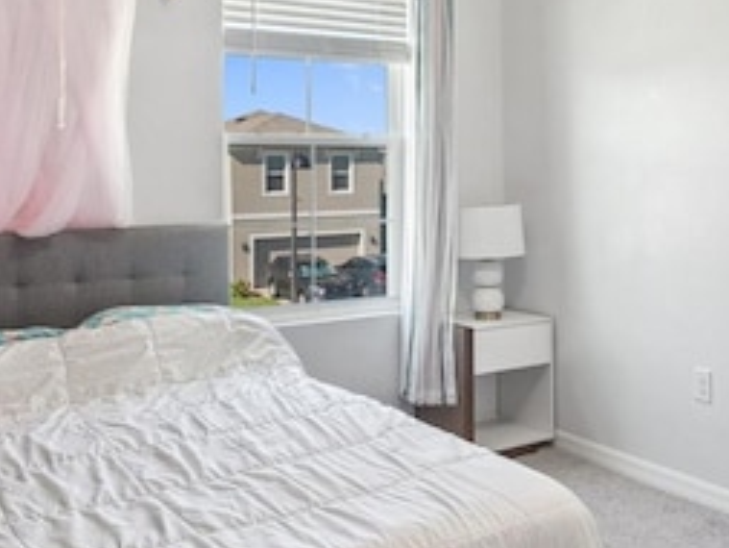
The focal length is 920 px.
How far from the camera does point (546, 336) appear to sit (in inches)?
158

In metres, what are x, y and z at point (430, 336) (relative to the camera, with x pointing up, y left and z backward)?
(-0.25, -0.29, -3.85)

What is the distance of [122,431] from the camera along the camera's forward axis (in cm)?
239

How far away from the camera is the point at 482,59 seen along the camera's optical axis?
4.17 metres

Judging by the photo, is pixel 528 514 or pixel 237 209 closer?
pixel 528 514

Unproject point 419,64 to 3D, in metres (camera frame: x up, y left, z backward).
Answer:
(0.89, -0.24, -3.85)

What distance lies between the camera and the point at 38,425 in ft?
8.08

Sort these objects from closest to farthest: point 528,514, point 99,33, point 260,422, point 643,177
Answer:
point 528,514 < point 260,422 < point 99,33 < point 643,177

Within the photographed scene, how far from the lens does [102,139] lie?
3033 millimetres

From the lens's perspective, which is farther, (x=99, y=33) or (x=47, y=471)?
(x=99, y=33)

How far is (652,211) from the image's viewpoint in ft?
11.3

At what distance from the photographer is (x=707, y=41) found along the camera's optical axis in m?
3.14

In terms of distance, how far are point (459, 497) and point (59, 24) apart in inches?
74.9

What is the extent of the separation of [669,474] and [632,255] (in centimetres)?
84

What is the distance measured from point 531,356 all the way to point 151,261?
1.65 m

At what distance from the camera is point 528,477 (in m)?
1.99

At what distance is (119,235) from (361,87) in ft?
4.03

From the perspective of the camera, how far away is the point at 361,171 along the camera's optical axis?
3.98m

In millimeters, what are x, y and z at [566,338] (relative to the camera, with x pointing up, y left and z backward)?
(-275, -885, -3972)

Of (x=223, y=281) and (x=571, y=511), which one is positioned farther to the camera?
(x=223, y=281)

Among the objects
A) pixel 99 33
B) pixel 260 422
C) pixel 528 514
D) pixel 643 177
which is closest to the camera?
pixel 528 514

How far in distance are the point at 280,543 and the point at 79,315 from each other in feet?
5.91

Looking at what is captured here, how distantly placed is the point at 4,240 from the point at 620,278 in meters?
2.26
